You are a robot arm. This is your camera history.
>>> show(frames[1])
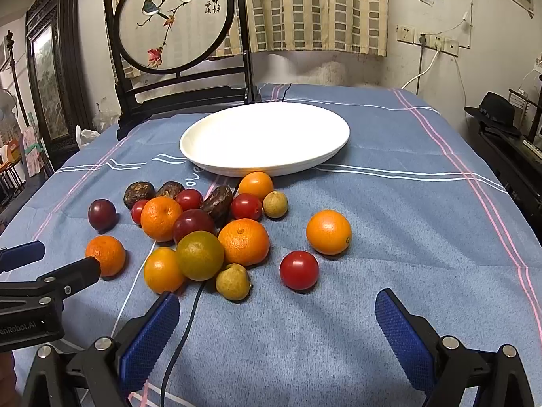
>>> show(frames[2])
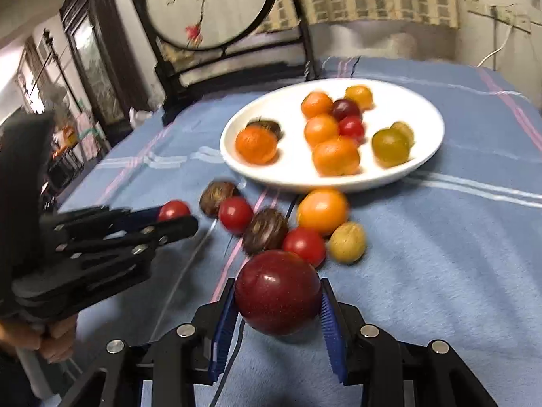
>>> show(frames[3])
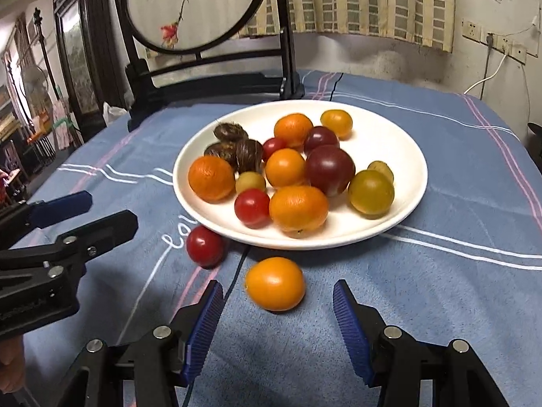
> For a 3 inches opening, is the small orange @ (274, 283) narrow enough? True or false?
True
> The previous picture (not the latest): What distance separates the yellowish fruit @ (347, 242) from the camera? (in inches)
Approximately 6.1 inches
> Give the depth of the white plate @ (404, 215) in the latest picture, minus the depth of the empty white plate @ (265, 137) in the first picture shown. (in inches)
-8.8 inches
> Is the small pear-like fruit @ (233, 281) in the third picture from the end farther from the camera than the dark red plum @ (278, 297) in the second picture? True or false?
True
